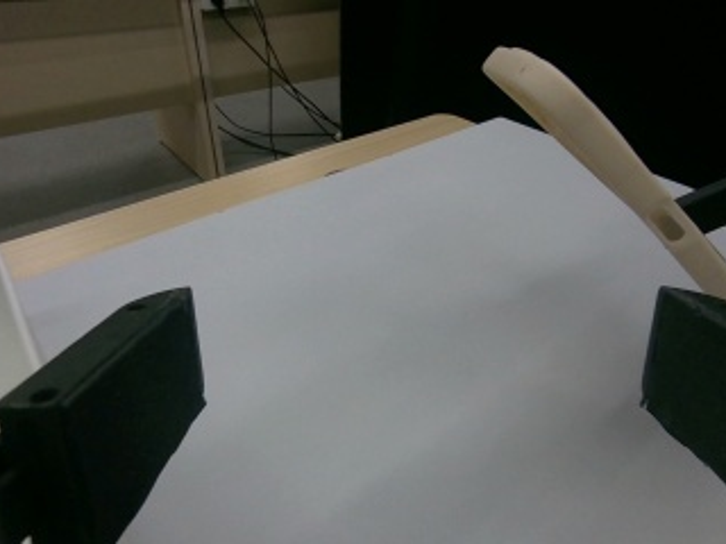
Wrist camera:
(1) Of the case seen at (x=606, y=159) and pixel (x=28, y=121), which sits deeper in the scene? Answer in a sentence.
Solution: Out of the case seen at (x=606, y=159) and pixel (x=28, y=121), the one further from the camera is pixel (x=28, y=121).
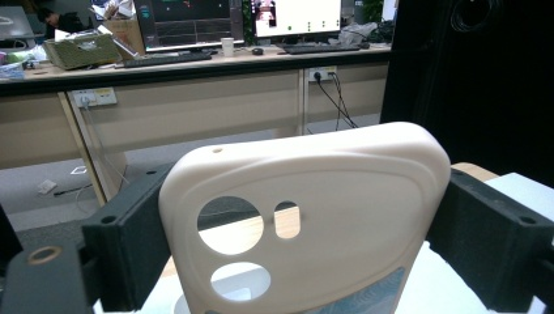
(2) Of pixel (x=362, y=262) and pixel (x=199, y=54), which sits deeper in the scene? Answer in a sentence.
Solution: Out of pixel (x=362, y=262) and pixel (x=199, y=54), the one further from the camera is pixel (x=199, y=54).
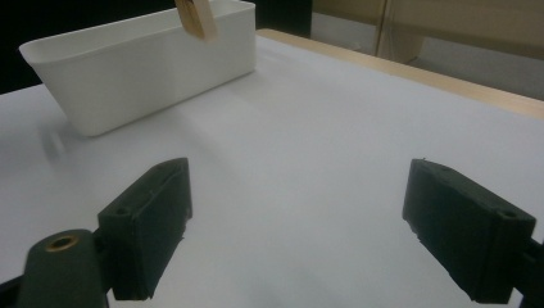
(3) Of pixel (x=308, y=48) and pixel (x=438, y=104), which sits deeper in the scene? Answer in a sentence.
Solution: Out of pixel (x=308, y=48) and pixel (x=438, y=104), the one further from the camera is pixel (x=308, y=48).
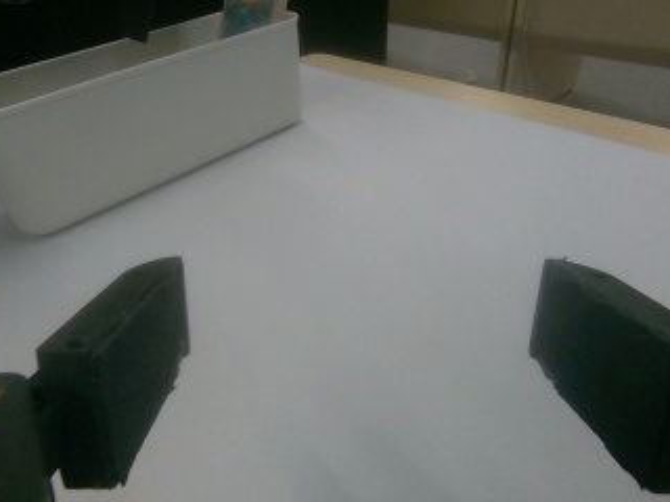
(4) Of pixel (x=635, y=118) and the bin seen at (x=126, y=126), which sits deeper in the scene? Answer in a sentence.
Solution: Out of pixel (x=635, y=118) and the bin seen at (x=126, y=126), the one further from the camera is pixel (x=635, y=118).
